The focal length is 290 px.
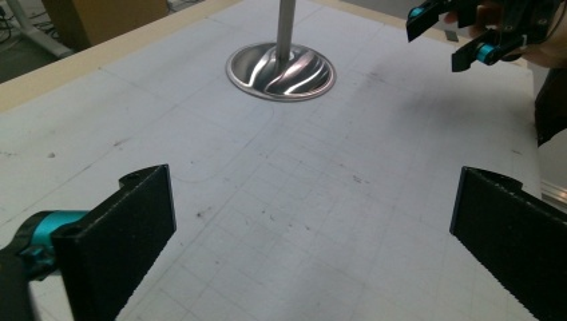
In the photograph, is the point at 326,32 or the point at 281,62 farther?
the point at 326,32

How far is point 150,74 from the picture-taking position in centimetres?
36.4

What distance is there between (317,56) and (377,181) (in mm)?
219

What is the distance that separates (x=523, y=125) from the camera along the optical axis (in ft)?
1.20

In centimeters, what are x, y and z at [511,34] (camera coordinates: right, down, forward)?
(20.4, -11.2, 25.5)

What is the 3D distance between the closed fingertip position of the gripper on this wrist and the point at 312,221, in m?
0.14

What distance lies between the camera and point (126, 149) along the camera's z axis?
276 millimetres

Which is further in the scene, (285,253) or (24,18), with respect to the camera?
(24,18)

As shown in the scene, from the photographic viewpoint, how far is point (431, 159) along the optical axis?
306 mm

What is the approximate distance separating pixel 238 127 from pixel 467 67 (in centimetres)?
23.0

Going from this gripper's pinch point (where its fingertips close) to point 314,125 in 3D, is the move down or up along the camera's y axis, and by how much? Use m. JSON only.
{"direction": "up", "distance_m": 0.046}

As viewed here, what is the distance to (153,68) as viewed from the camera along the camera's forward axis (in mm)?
372

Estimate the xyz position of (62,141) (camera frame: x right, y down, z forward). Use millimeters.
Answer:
(-211, -18, 276)

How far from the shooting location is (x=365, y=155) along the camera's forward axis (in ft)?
0.99

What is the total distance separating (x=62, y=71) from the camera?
0.36m

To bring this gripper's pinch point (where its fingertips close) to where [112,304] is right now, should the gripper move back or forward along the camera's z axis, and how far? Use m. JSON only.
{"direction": "back", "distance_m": 0.049}

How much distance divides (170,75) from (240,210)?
221 millimetres

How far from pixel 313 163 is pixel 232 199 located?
89mm

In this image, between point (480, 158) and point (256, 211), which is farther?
point (480, 158)

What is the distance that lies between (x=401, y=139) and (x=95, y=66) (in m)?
0.40

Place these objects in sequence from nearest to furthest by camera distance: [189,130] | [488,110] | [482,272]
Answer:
1. [482,272]
2. [189,130]
3. [488,110]

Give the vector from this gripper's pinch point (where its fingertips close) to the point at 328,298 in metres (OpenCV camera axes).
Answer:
(0.021, 0.090, 0.087)

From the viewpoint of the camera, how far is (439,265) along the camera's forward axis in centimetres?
22.5

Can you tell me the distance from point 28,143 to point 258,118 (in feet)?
0.73

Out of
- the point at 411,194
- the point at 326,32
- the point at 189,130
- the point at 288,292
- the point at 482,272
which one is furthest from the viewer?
the point at 326,32

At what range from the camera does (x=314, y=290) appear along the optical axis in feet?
0.66

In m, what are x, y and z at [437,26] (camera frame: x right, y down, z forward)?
(0.329, -0.282, 0.606)
